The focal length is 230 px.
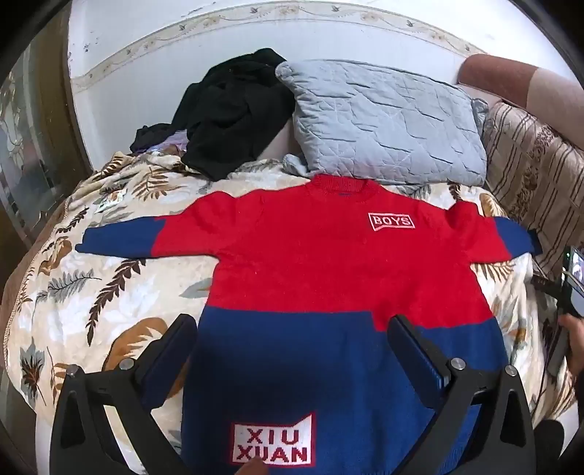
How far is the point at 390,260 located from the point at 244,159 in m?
0.43

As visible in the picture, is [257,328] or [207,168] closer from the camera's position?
[257,328]

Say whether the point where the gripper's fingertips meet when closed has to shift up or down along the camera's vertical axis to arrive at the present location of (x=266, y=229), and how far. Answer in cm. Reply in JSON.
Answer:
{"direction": "up", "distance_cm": 6.9}

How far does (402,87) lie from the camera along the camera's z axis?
0.41 meters

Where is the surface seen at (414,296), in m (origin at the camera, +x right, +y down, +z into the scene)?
(0.162, 0.060, 0.260)

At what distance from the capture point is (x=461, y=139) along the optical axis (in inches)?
16.71

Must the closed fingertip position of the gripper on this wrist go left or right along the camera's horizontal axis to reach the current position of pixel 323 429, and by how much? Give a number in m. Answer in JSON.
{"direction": "right", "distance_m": 0.030}

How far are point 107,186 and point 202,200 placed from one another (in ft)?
1.41

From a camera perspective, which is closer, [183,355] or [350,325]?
[183,355]

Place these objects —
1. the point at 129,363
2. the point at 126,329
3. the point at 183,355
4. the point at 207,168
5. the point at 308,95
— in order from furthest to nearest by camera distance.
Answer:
the point at 207,168, the point at 308,95, the point at 126,329, the point at 183,355, the point at 129,363

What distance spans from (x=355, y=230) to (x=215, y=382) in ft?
0.98

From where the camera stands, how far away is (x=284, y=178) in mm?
468

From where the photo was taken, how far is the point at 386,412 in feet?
0.53

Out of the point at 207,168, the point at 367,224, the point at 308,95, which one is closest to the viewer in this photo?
the point at 367,224

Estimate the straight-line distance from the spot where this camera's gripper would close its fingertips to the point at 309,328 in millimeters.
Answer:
121

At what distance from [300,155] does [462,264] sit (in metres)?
0.42

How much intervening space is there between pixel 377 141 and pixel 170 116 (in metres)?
0.86

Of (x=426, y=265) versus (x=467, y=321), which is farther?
(x=426, y=265)

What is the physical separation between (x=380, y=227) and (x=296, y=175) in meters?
0.23

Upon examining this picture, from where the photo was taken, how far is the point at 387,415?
158 mm

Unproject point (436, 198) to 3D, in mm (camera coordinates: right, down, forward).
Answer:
(335, -120, 427)

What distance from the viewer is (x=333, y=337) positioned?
9.03 inches

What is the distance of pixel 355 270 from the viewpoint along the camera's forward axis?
29.8 centimetres

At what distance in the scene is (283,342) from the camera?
0.23m

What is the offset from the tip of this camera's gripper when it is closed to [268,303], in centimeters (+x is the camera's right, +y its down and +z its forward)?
(-2.7, 2.8, 13.2)

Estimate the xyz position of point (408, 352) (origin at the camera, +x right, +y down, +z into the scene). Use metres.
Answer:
(0.053, 0.045, 0.083)

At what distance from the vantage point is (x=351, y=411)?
0.17 meters
